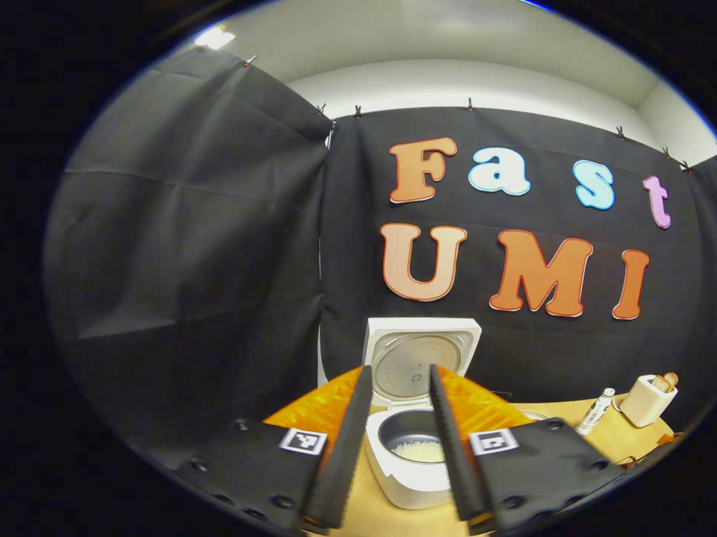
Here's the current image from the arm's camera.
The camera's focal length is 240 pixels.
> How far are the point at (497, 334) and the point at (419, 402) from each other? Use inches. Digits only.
17.9
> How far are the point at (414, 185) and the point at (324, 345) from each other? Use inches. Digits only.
34.9
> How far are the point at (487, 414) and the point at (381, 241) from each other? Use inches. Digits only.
35.5
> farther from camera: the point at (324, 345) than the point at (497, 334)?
yep
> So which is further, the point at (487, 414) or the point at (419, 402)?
point at (419, 402)
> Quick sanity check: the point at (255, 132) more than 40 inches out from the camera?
nope
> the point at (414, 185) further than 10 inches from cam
yep
